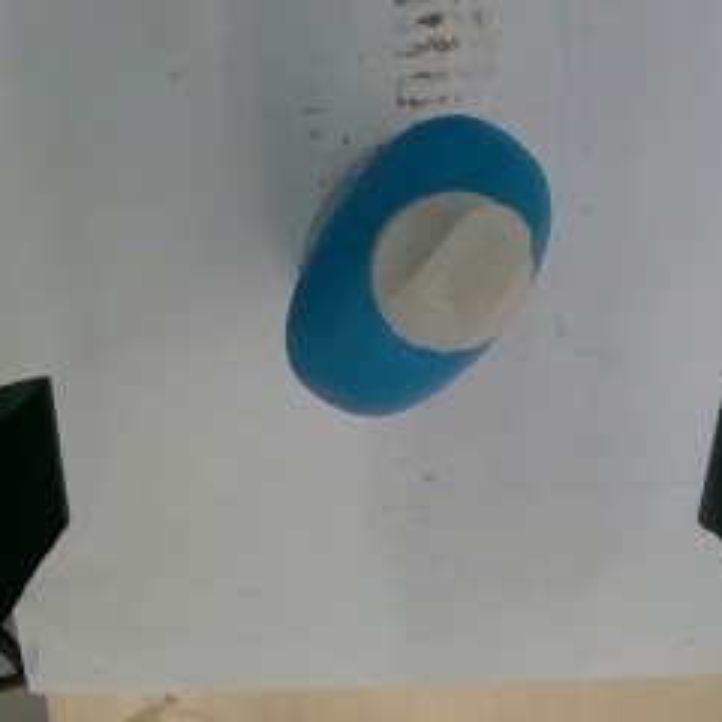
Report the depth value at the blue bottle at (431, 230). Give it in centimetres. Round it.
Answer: 13 cm
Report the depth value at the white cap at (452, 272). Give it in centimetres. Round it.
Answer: 13 cm
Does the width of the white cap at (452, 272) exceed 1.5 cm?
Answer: yes
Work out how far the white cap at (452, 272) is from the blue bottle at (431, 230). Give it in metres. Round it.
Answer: 0.01 m
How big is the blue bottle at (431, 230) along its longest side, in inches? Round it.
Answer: 3 in
